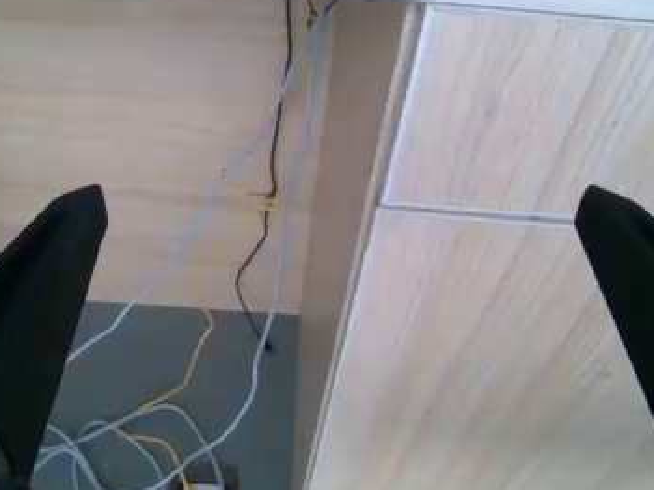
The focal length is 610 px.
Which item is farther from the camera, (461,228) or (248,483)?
(248,483)

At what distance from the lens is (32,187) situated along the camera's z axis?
1.072 m

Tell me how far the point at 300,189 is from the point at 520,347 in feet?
1.991

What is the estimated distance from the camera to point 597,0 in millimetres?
271

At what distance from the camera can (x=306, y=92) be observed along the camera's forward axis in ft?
2.985

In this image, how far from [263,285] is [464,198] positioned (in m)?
0.895

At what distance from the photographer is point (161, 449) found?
44.07 inches

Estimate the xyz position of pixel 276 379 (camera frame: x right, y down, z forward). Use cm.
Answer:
(-9.5, 26.3, 121.5)

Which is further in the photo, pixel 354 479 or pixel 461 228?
pixel 354 479

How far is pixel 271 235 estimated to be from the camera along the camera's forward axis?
113.2 cm

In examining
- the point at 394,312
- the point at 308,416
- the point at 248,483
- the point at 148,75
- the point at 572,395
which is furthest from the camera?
the point at 248,483

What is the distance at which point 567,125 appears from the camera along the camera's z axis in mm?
330

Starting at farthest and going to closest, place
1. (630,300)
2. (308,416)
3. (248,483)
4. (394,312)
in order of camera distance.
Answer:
1. (248,483)
2. (308,416)
3. (394,312)
4. (630,300)

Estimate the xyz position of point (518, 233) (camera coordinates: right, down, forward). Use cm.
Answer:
(11.7, -0.5, 39.5)

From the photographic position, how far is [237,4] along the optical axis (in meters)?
0.820

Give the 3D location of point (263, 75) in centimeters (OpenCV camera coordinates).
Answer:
(-8.9, -23.4, 89.3)

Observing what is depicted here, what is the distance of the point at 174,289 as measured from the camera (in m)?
1.262

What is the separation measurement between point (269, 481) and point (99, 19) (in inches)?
30.97

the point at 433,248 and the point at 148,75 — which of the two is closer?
the point at 433,248

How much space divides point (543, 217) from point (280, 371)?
35.75 inches

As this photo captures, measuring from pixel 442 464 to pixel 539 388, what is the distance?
0.579 feet

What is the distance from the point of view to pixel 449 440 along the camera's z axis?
0.624m

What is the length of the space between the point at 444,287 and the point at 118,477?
2.842 feet
